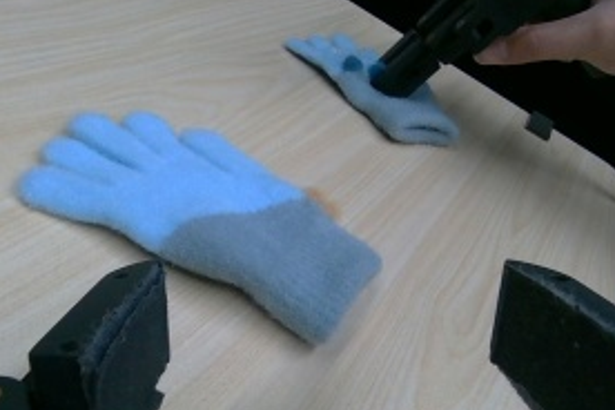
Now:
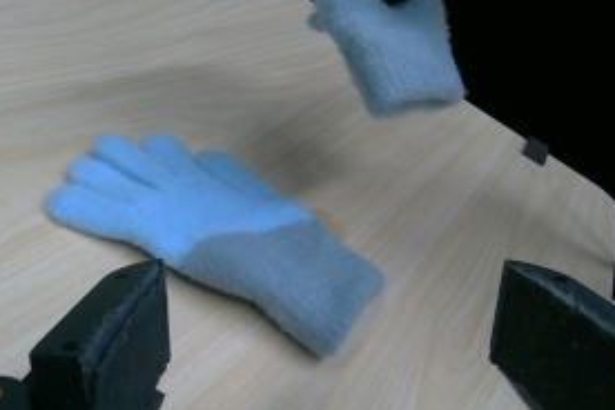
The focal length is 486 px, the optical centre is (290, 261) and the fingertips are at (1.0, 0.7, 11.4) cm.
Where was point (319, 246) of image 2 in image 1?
[311, 227]
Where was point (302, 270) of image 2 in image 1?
[292, 253]
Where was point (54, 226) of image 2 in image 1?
[25, 210]
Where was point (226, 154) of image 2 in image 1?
[213, 132]
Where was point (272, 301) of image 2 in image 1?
[260, 287]
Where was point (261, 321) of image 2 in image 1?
[249, 308]
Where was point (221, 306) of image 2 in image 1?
[206, 292]
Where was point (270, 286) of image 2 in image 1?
[258, 270]
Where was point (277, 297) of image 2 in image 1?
[265, 282]
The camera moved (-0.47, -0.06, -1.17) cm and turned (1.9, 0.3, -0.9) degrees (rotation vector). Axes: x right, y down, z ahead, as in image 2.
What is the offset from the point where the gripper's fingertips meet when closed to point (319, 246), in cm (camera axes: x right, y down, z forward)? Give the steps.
Match in image 1: (311, 227)
Lens distortion: small
Without the rotation = (311, 227) rotated by (-1.9, -0.3, 0.9) degrees = (309, 243)
Shift in x = 309 - 319 = -10 px
Pixels from centre = 309 - 290 = 19 px
Depth = (focal length × move right - pixels from centre × move ahead) / shift = (486 × (-0.47) - 19 × (-1.17)) / (-10) = (-228.42 - (-22.23)) / (-10) = -206.19 / (-10) = 20.6 cm
Right of the camera = (x - centre x) × depth / focal length = (319 - 290) × 20.6 / 486 = 1.2 cm
Down from the camera = (y - centre y) × depth / focal length = (246 - 261) × 20.6 / 486 = -0.6 cm
Offset = (right, down, depth) - fingertips = (1.2, -0.6, 20.6) - (1.0, 0.7, 11.4) = (0.2, -1.3, 9.2) cm
Between the fingers? no
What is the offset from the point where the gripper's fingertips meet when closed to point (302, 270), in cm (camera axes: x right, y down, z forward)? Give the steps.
Match in image 1: (292, 253)
Lens distortion: small
Without the rotation = (292, 253) rotated by (-1.9, -0.3, 0.9) degrees = (289, 269)
Shift in x = 289 - 302 = -13 px
Pixels from centre = 289 - 290 = -1 px
Depth = (focal length × move right - pixels from centre × move ahead) / shift = (486 × (-0.47) - (-1) × (-1.17)) / (-13) = (-228.42 - 1.17) / (-13) = -229.59 / (-13) = 17.7 cm
Right of the camera = (x - centre x) × depth / focal length = (302 - 290) × 17.7 / 486 = 0.4 cm
Down from the camera = (y - centre y) × depth / focal length = (270 - 261) × 17.7 / 486 = 0.3 cm
Offset = (right, down, depth) - fingertips = (0.4, 0.3, 17.7) - (1.0, 0.7, 11.4) = (-0.6, -0.4, 6.3) cm
Between the fingers? no
